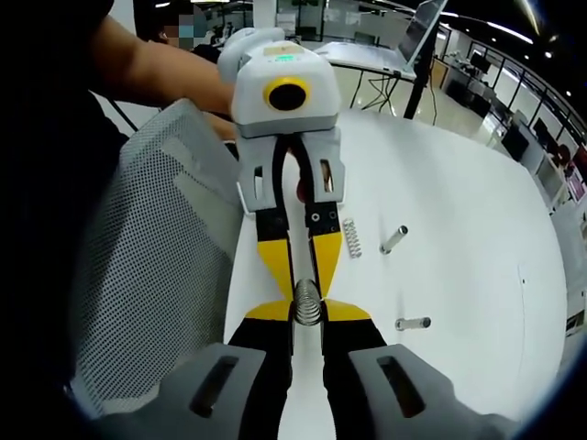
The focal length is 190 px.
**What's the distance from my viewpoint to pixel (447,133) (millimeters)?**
431 millimeters

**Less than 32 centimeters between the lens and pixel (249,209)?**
yes

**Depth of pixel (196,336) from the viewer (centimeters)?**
17.9 centimeters

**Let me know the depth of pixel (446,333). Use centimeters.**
17.1 centimeters

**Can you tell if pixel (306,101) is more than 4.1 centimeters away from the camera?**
yes

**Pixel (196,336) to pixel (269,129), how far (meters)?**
0.239 meters

